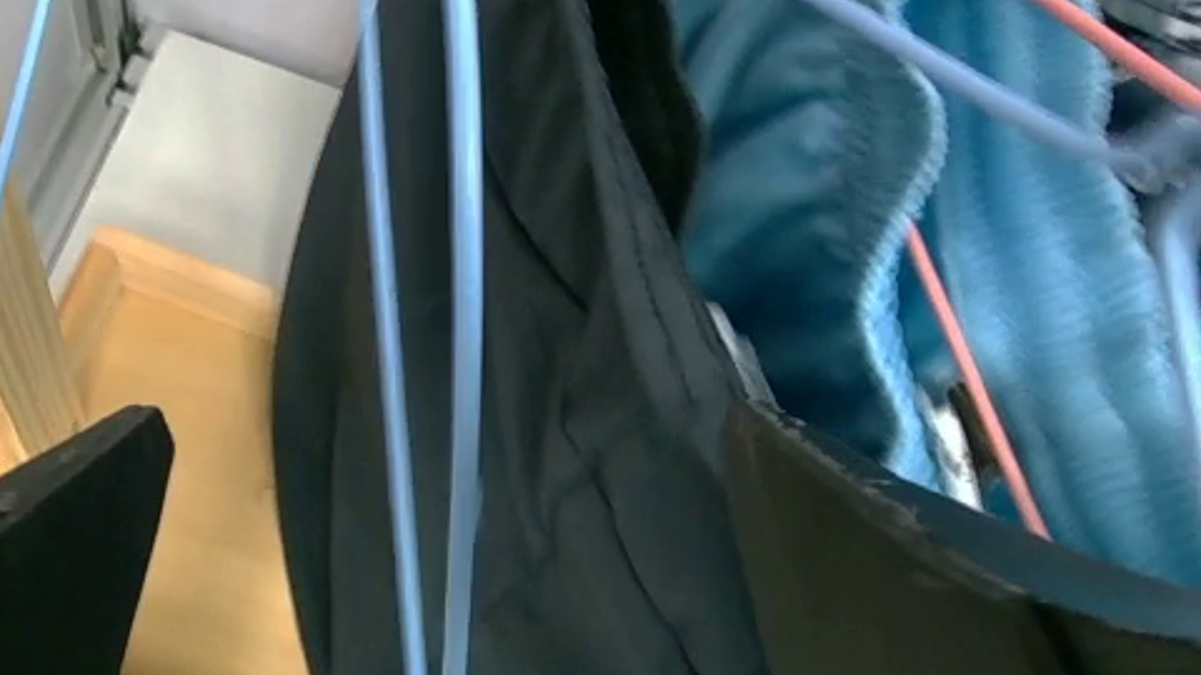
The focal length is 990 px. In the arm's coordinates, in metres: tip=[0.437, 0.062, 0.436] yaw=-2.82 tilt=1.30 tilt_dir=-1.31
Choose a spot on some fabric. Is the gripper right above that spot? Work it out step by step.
Fabric: at (836, 146)
Going straight down, the gripper lands at: (285, 627)
Gap right in the picture: about 0.126 m
Gap up in the picture: about 0.104 m
Picture right, in the arm's axes = (cos(yaw), sin(yaw)) = (cos(-2.82), sin(-2.82)) = (-0.949, -0.316)
Picture up, in the arm's axes = (-sin(yaw), cos(yaw)) = (0.316, -0.949)
Move = gap right * picture right + gap up * picture up = 0.126 * (-0.949, -0.316) + 0.104 * (0.316, -0.949) = (-0.087, -0.139) m
Target = tip + move = (0.437, 0.062) + (-0.087, -0.139) = (0.350, -0.077) m
Length of the move = sqrt((-0.087)^2 + (-0.139)^2) = 0.164 m
Lined up (within 0.02 m)? 0.164 >= 0.02, so no
